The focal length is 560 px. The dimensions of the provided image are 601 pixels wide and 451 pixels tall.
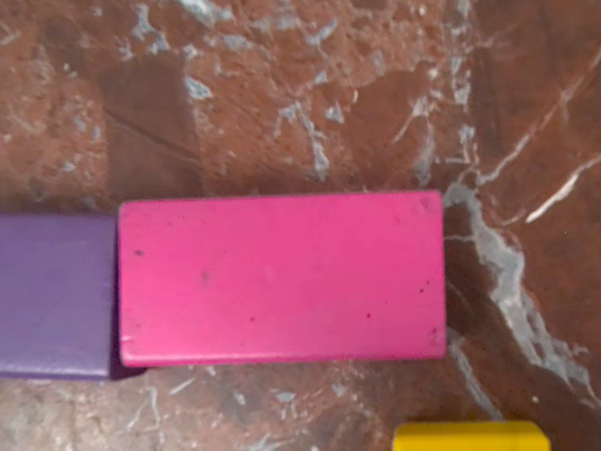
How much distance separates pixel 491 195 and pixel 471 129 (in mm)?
14

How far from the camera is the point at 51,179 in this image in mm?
135

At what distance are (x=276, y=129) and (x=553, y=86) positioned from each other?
0.06 metres

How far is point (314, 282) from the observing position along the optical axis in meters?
0.10

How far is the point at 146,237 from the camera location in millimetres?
113

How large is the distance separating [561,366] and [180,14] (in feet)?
0.35

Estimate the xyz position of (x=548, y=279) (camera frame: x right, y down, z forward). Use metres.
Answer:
(0.051, 0.010, 0.108)

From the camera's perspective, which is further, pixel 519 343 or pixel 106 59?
pixel 106 59

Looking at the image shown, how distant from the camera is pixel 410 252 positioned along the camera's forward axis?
10.1cm

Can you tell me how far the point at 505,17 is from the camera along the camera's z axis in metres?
0.12

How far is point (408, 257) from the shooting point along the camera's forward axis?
101 mm

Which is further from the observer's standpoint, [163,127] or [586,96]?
[163,127]

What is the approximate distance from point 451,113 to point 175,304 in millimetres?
65

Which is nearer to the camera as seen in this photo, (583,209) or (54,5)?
(583,209)

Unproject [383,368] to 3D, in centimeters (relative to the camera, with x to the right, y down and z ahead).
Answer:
(1.8, 2.8, 11.4)

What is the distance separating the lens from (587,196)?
10.8 centimetres

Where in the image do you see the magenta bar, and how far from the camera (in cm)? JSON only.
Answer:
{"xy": [282, 276], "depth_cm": 10.6}

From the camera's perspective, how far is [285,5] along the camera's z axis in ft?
0.42
